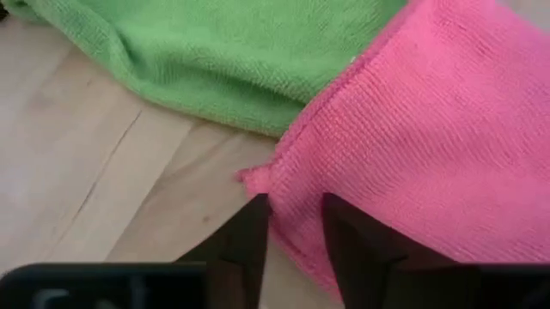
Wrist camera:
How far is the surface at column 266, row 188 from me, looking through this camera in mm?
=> 106 mm
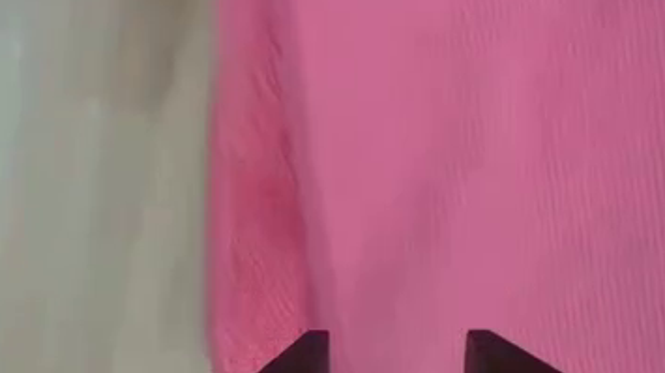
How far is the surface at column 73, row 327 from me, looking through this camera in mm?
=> 180 mm
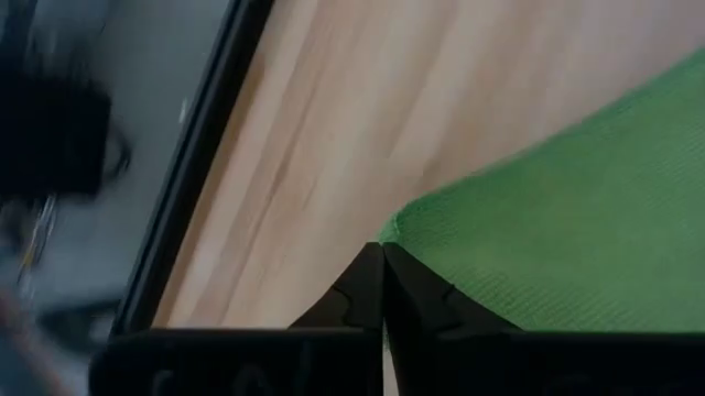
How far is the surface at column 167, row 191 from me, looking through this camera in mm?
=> 265 mm
